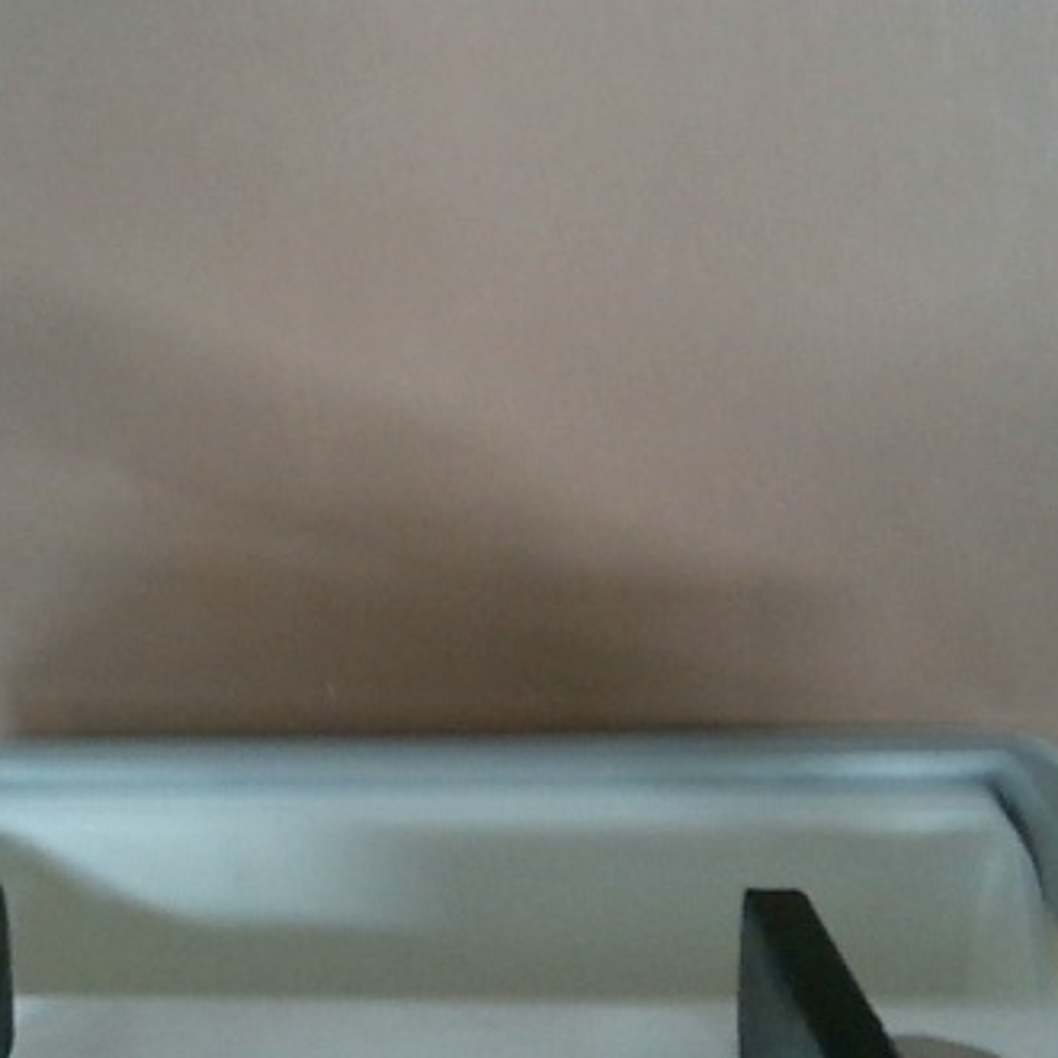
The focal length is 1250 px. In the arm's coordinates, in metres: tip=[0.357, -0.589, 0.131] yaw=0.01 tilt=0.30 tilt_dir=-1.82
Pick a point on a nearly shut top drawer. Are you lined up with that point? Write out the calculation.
Nearly shut top drawer: pixel (476, 815)
Going straight down, the gripper lands at: (453, 532)
Error right in the picture ≈ 0.005 m
Error up in the picture ≈ -0.063 m
Picture right, in the arm's axes = (cos(yaw), sin(yaw)) = (cos(0.01), sin(0.01)) = (1.000, 0.010)
Picture up, in the arm's axes = (-sin(yaw), cos(yaw)) = (-0.010, 1.000)
Move = error right * picture right + error up * picture up = 0.005 * (1.000, 0.010) + (-0.063) * (-0.010, 1.000) = (0.006, -0.063) m
Target = tip + move = (0.357, -0.589) + (0.006, -0.063) = (0.363, -0.652) m
Length of the move = sqrt(0.006^2 + (-0.063)^2) = 0.063 m
Lined up (within 0.02 m)? 0.063 >= 0.02, so no
